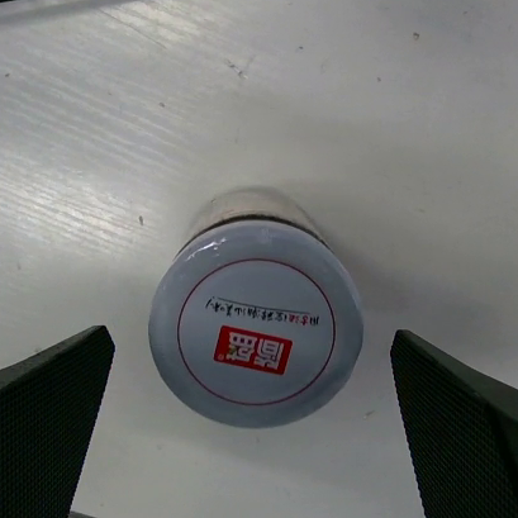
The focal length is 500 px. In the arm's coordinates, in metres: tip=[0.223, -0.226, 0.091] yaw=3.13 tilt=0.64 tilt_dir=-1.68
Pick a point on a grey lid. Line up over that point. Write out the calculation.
Grey lid: at (257, 318)
Where the gripper would land: (248, 336)
Error right in the image ≈ 0.002 m
Error up in the image ≈ 0.010 m
Image right, in the arm's axes = (cos(yaw), sin(yaw)) = (cos(3.13), sin(3.13)) = (-1.000, 0.012)
Image up, in the arm's axes = (-sin(yaw), cos(yaw)) = (-0.012, -1.000)
Move = error right × image right + error up × image up = 0.002 × (-1.000, 0.012) + 0.010 × (-0.012, -1.000) = (-0.002, -0.010) m
Target = tip + move = (0.223, -0.226) + (-0.002, -0.010) = (0.221, -0.236) m
Distance to move = √((-0.002)² + (-0.010)²) = 0.010 m
Lined up before moving (within 0.02 m)? 0.010 < 0.02, so yes
